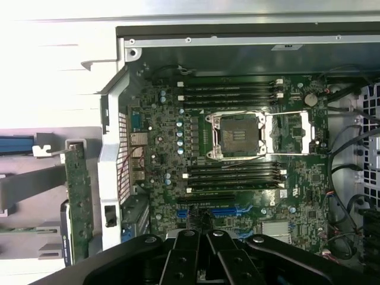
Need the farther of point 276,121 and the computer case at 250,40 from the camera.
point 276,121

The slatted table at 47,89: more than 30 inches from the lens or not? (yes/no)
no

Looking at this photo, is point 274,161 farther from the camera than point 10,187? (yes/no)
yes

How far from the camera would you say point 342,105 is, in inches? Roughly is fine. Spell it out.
fifteen inches

